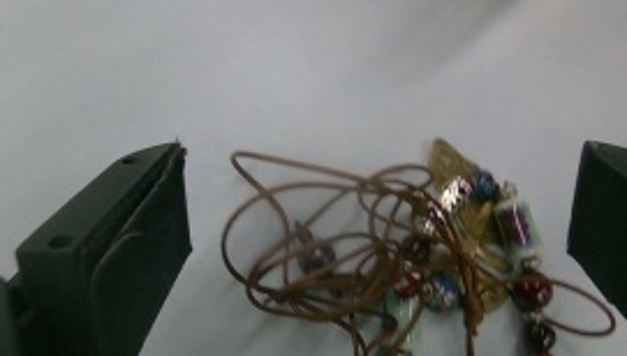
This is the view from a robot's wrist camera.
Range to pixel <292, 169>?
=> Estimated at 14.4 centimeters.
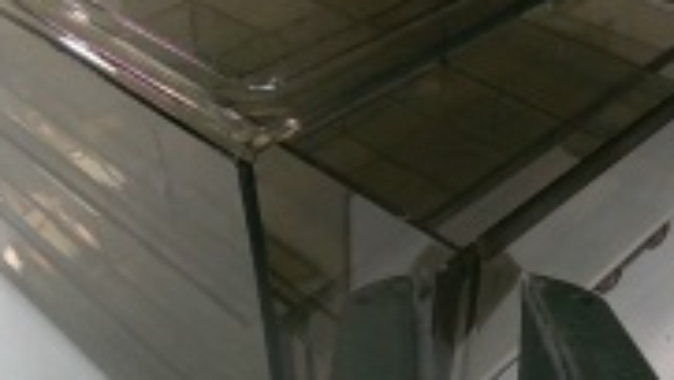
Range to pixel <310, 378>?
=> Estimated at 12.4 centimeters.
